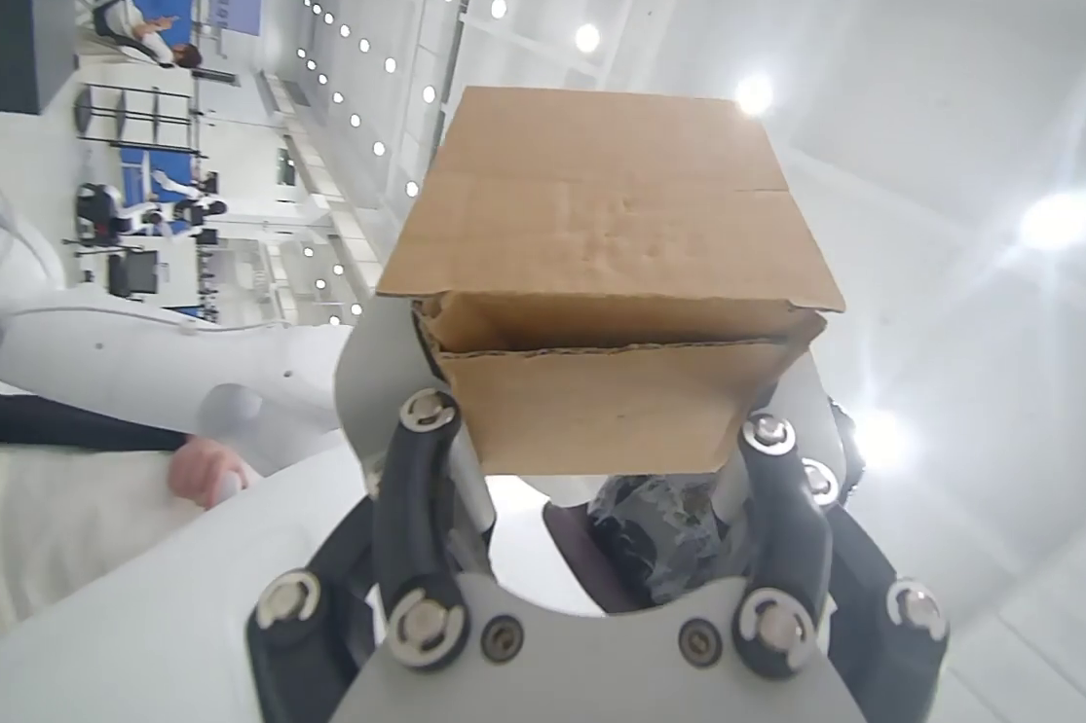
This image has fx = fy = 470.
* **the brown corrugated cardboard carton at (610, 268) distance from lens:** 8.3 centimetres
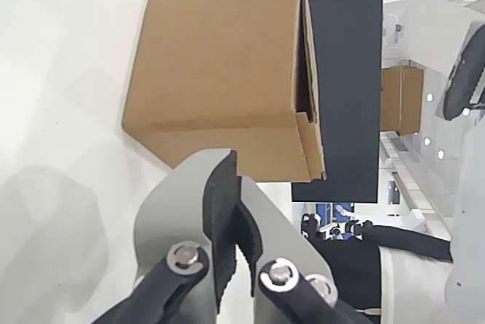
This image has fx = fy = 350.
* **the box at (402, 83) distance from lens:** 112.6 centimetres
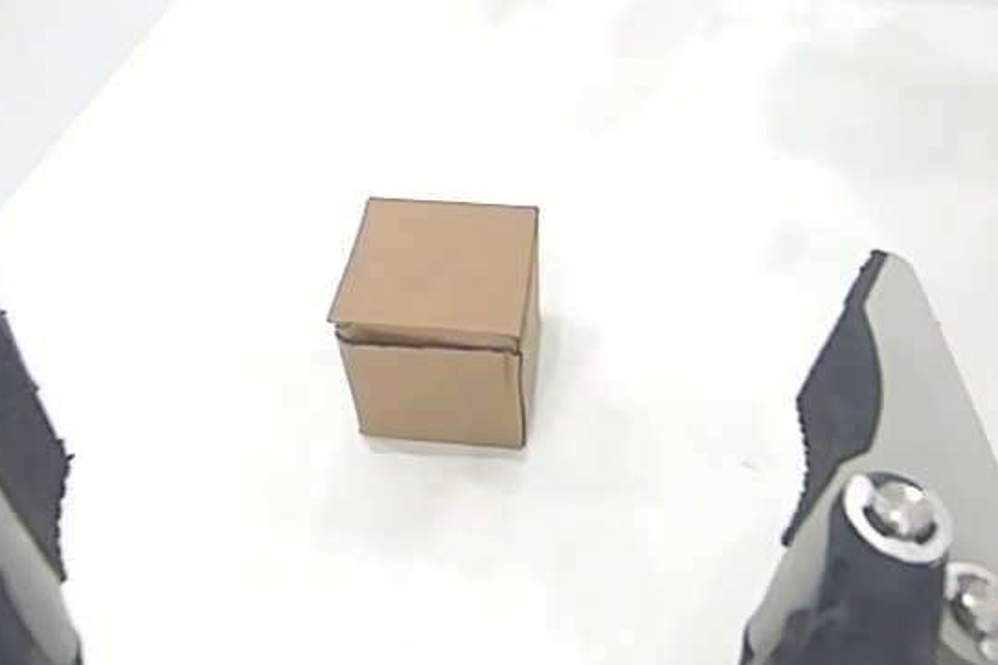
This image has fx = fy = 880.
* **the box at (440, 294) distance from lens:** 37.2 centimetres
